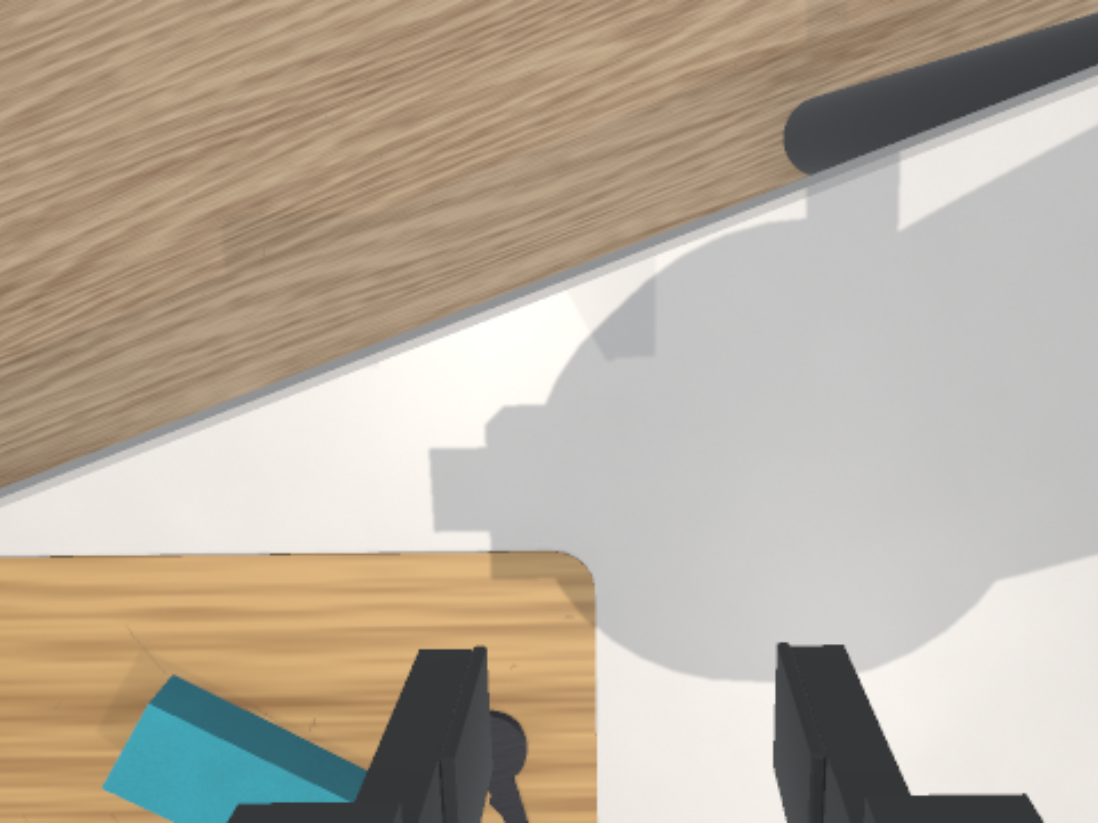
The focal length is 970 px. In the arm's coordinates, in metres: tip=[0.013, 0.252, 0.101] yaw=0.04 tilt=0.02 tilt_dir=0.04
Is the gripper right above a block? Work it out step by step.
Block: pixel (220, 760)
Spot straight below the gripper: (622, 525)
Offset right in the image ≈ -0.099 m
Offset up in the image ≈ -0.054 m
Image right, in the arm's axes = (cos(yaw), sin(yaw)) = (cos(0.04), sin(0.04)) = (0.999, 0.040)
Image up, in the arm's axes = (-sin(yaw), cos(yaw)) = (-0.040, 0.999)
Move = offset right × image right + offset up × image up = -0.099 × (0.999, 0.040) + (-0.054) × (-0.040, 0.999) = (-0.097, -0.058) m
Target = tip + move = (0.013, 0.252) + (-0.097, -0.058) = (-0.084, 0.194) m
Length of the move = √((-0.097)² + (-0.058)²) = 0.113 m
Lined up (within 0.02 m)? 0.113 ≥ 0.02, so no
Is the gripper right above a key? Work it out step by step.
Key: pixel (506, 766)
Spot straight below the gripper: (622, 525)
Offset right in the image ≈ -0.031 m
Offset up in the image ≈ -0.065 m
Image right, in the arm's axes = (cos(yaw), sin(yaw)) = (cos(0.04), sin(0.04)) = (0.999, 0.040)
Image up, in the arm's axes = (-sin(yaw), cos(yaw)) = (-0.040, 0.999)
Move = offset right × image right + offset up × image up = -0.031 × (0.999, 0.040) + (-0.065) × (-0.040, 0.999) = (-0.028, -0.066) m
Target = tip + move = (0.013, 0.252) + (-0.028, -0.066) = (-0.015, 0.186) m
Length of the move = √((-0.028)² + (-0.066)²) = 0.072 m
Lined up (within 0.02 m)? 0.072 ≥ 0.02, so no
